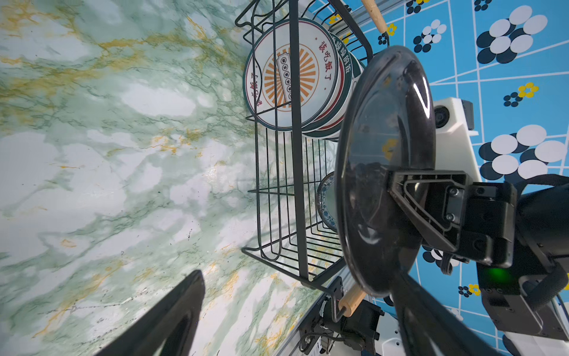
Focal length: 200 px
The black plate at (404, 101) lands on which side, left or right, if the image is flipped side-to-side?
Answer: left
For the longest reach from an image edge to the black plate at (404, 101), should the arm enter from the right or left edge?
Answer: left
